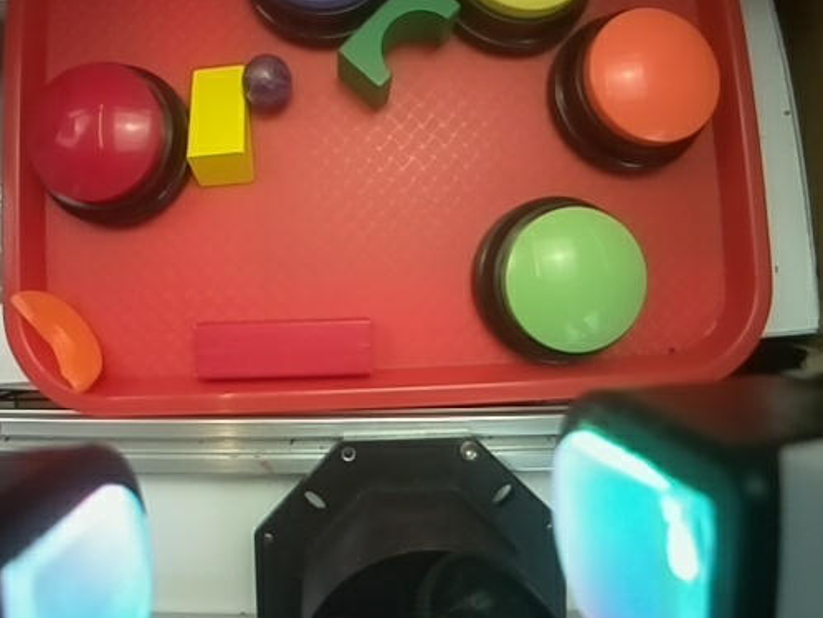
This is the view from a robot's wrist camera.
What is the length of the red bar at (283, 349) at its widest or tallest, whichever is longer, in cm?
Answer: 9.1 cm
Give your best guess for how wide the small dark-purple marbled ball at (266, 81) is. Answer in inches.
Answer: 0.9 in
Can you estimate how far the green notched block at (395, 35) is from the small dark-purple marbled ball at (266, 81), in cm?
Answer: 7.2 cm
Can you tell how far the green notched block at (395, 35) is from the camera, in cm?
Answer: 28.2 cm
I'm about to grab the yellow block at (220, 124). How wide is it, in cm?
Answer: 3.1 cm
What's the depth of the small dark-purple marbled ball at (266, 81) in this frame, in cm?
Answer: 27.5 cm
